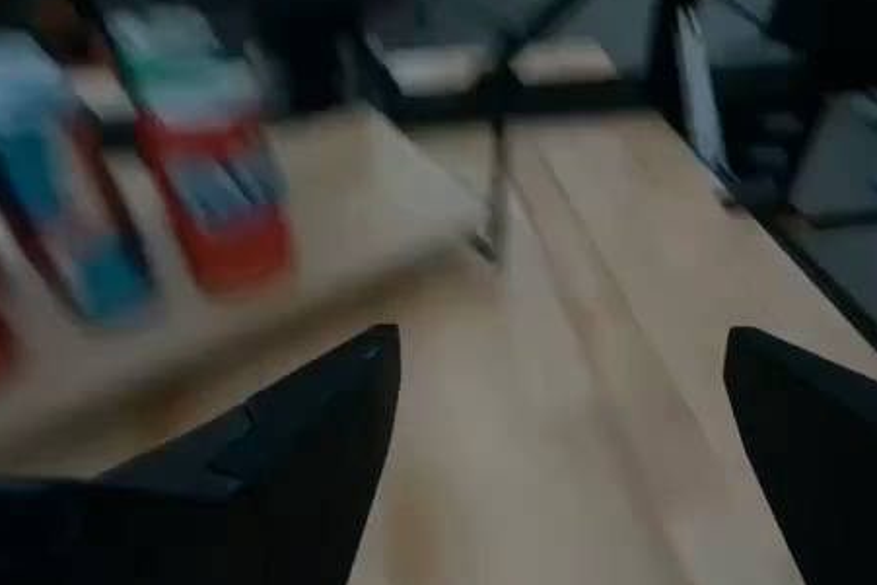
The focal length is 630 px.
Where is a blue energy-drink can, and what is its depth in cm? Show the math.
Pixel: (34, 144)
Opposite edges: (0, 208), (98, 142)
Span in pixels = sqrt((98 - 0)^2 + (208 - 142)^2) = 118 px
Physical span ≈ 5.7 cm
Depth = focal length * physical span / span in pixels = 630 * 5.7 / 118 = 30.4 cm
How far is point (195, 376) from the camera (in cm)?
39.5
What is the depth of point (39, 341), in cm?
34.9
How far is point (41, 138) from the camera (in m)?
0.292
